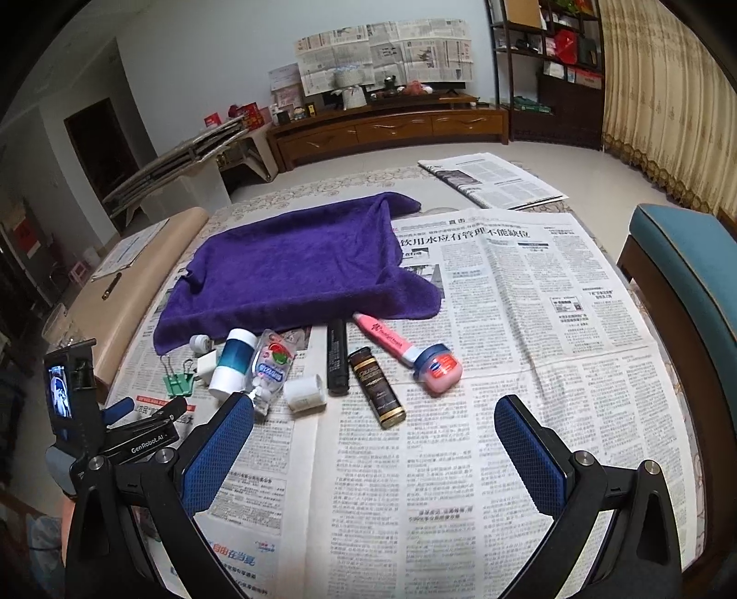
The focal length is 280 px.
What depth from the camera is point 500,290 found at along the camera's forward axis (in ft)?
0.96

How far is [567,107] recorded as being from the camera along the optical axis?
1.47 meters

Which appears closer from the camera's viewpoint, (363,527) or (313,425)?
(363,527)

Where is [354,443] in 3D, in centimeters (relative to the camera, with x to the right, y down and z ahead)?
(-1.6, 10.7, 22.0)

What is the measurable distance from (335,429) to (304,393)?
0.04m

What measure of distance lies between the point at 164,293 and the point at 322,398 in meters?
0.42

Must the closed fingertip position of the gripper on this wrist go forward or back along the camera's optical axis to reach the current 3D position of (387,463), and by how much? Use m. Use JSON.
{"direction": "forward", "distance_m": 0.075}

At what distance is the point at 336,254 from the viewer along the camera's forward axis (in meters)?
0.38

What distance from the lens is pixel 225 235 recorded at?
1.468 feet

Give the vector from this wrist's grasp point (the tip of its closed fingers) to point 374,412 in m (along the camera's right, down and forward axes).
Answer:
(0.000, 0.048, 0.106)

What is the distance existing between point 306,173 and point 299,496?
6.849ft

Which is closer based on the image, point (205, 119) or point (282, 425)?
point (282, 425)

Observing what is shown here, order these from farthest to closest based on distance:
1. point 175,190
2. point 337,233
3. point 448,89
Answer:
1. point 448,89
2. point 175,190
3. point 337,233

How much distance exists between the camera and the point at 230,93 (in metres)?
1.70

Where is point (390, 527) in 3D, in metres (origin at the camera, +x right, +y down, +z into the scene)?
(0.012, 0.160, 0.169)

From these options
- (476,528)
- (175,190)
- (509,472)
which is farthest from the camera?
(175,190)

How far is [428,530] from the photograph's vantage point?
0.16m

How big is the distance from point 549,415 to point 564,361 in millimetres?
55

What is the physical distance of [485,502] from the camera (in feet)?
0.55

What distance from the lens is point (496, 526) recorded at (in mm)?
152

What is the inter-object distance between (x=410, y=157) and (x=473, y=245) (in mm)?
1674

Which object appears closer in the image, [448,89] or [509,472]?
[509,472]

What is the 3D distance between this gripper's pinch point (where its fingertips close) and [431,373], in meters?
0.11

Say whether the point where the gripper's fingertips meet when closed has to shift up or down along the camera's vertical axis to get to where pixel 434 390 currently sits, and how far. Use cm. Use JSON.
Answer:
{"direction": "down", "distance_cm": 2.7}

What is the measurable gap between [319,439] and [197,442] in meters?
0.17

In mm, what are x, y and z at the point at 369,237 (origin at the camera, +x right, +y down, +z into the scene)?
(-6, -107, 385)

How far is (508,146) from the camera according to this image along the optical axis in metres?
1.71
